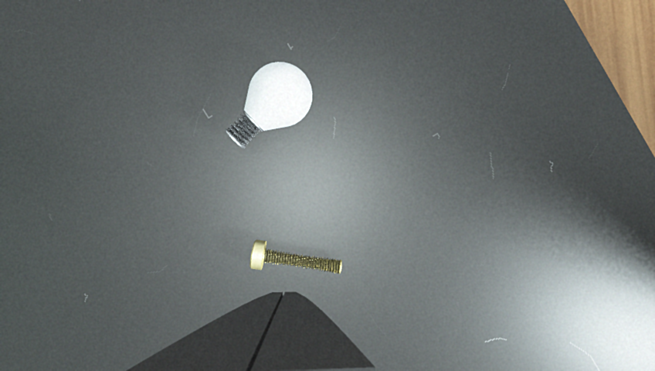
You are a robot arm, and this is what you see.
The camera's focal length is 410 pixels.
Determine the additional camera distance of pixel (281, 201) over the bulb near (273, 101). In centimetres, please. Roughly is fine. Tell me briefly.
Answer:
Just about 3 cm.
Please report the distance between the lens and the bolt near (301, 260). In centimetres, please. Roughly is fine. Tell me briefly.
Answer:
Estimated at 22 cm.
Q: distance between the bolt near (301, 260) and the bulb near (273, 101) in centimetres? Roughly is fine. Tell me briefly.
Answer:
Roughly 8 cm in a straight line.
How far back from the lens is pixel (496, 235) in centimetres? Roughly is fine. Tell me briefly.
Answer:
It's 23 cm away.
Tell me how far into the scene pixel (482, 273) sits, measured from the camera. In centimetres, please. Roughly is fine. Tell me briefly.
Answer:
Roughly 23 cm from the viewpoint.
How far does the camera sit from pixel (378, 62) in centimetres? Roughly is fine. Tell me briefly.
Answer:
Depth: 22 cm.
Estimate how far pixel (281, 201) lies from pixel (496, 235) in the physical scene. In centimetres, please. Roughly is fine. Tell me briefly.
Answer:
That's roughly 12 cm.
